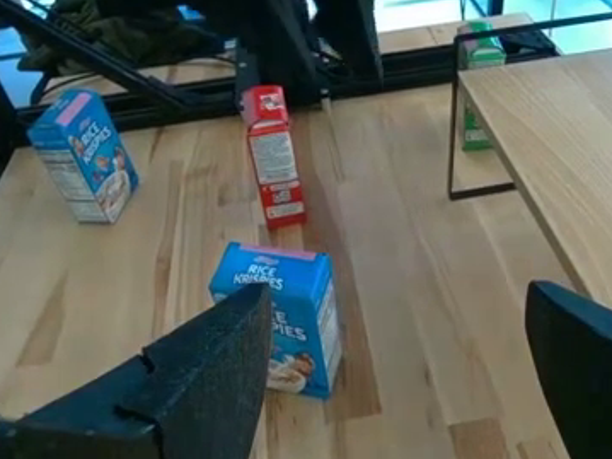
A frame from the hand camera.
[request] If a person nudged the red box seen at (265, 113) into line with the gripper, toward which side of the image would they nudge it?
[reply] right
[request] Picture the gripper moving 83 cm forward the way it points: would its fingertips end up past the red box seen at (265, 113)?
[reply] yep
